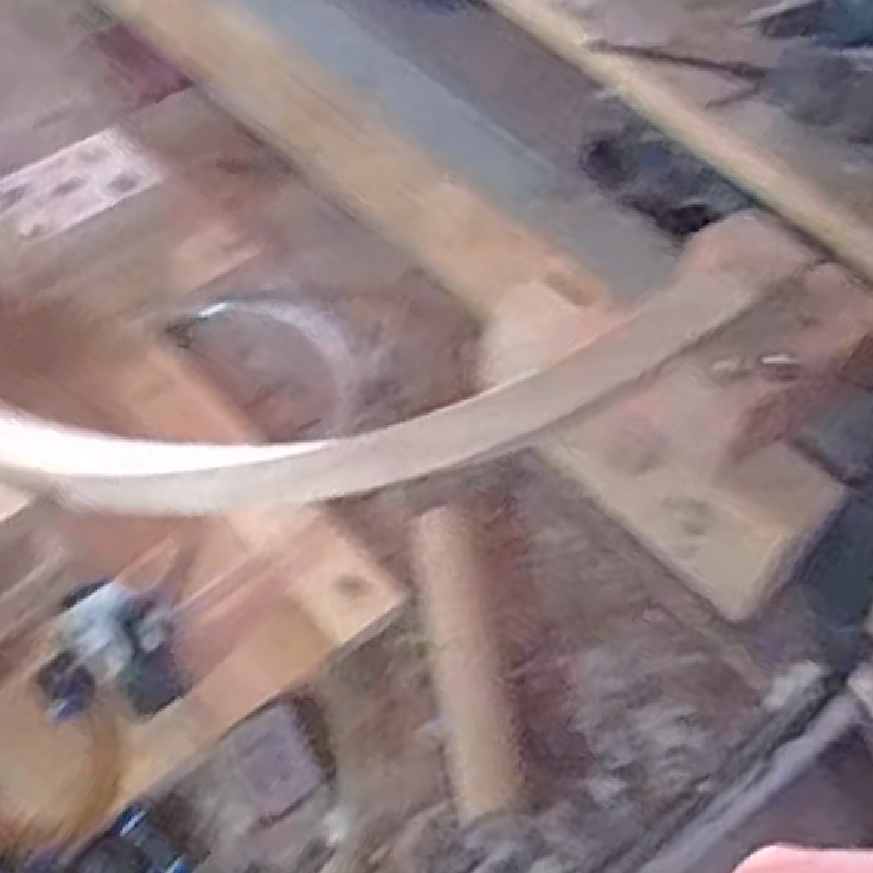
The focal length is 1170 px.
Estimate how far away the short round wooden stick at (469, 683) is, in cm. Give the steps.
Edges: (445, 504), (494, 814)
Actual span ~ 17.9 cm
Span in the image = sqrt((494 - 445)**2 + (814 - 504)**2) = 314 px
Distance from the camera = focal length * actual span / span in the image = 1170 * 17.9 / 314 = 66.7 cm
